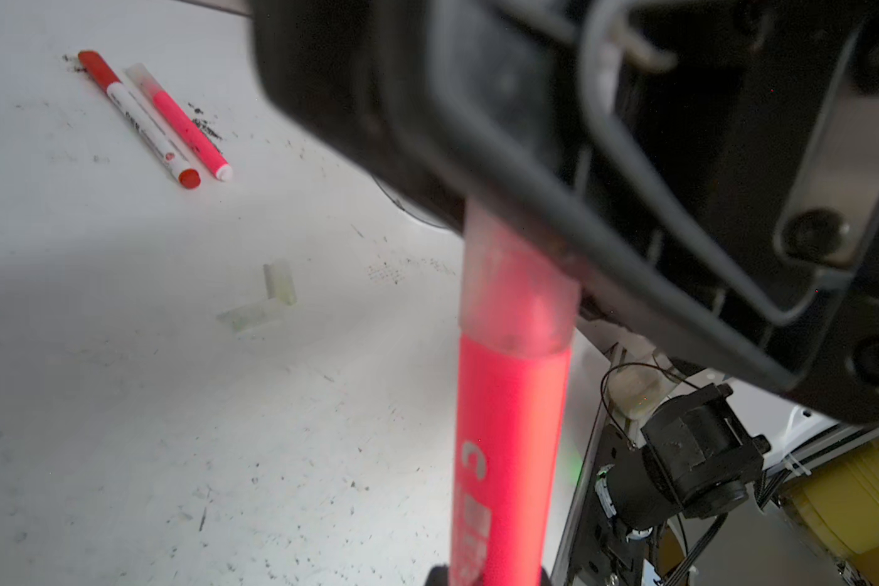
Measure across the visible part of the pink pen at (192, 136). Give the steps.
Physical span ≈ 14.3 cm
Edges: (131, 66), (230, 179)
Span in the image = √((230 − 131)² + (179 − 66)²) = 150 px
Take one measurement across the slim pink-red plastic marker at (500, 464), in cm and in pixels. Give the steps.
Physical span ≈ 1.4 cm
Edges: (454, 462), (553, 468)
Span in the image = √((553 − 454)² + (468 − 462)²) = 99 px
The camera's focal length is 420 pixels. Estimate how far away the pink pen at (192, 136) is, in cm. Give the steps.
Depth = focal length × physical span / span in the image = 420 × 14.3 / 150 = 40.0 cm
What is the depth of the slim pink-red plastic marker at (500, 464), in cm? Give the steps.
Depth = focal length × physical span / span in the image = 420 × 1.4 / 99 = 5.9 cm
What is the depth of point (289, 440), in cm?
28.0
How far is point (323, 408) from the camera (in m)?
0.31
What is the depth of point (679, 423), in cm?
34.9
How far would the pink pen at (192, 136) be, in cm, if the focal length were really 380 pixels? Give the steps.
Depth = focal length × physical span / span in the image = 380 × 14.3 / 150 = 36.2 cm
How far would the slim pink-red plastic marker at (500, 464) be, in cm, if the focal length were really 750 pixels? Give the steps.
Depth = focal length × physical span / span in the image = 750 × 1.4 / 99 = 10.6 cm
